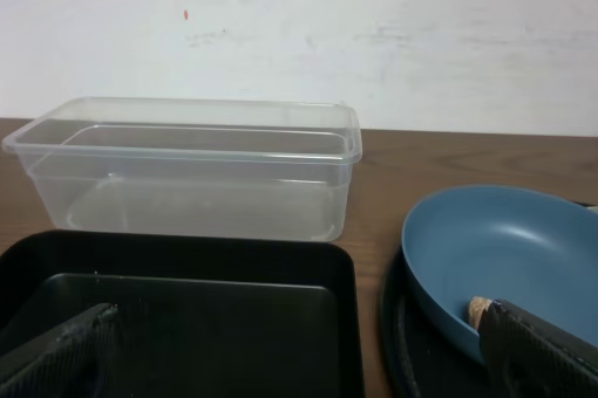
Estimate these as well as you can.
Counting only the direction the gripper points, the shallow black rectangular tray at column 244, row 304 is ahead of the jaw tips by 16 cm.
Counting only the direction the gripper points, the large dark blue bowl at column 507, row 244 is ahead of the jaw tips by 23 cm.
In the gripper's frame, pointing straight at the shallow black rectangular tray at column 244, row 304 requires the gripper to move down.
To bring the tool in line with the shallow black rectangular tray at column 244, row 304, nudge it left.
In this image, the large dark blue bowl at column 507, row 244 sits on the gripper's right.
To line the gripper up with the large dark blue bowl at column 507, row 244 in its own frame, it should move 19 cm right and 13 cm down.
